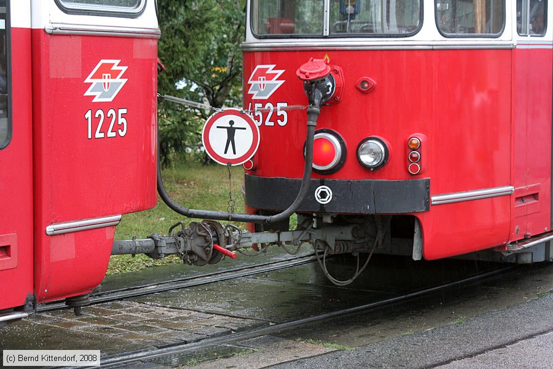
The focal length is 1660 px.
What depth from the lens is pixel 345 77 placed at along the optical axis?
12.2m

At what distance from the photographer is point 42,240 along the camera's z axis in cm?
920

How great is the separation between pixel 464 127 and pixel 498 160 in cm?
76

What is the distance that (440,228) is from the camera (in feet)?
41.0

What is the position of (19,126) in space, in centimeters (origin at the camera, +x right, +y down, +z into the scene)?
(-139, -31, 901)

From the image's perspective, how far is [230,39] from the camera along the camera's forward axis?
33062mm

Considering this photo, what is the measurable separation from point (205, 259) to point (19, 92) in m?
3.08

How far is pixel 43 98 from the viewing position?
29.9ft

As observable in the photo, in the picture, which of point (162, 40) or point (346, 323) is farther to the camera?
point (162, 40)

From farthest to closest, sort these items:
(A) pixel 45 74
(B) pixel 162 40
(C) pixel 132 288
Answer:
(B) pixel 162 40, (C) pixel 132 288, (A) pixel 45 74

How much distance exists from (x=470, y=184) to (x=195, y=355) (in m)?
2.80

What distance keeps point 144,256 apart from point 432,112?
7.02 meters

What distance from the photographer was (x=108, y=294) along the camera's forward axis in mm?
14922

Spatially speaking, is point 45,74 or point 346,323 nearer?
point 45,74

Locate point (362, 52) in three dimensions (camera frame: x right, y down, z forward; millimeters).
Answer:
(627, -964, 12133)

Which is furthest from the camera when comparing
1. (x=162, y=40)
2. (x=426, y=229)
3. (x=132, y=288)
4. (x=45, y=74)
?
(x=162, y=40)

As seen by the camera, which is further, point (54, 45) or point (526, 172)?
point (526, 172)

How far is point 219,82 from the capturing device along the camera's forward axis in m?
33.5

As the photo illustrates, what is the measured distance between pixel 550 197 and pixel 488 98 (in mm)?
2229

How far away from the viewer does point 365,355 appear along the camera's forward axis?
11.2 meters

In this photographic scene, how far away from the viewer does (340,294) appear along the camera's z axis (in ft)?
50.0

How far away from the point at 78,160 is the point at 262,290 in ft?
20.3

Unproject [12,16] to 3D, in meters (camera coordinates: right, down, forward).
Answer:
(-1.41, -0.90, 8.85)
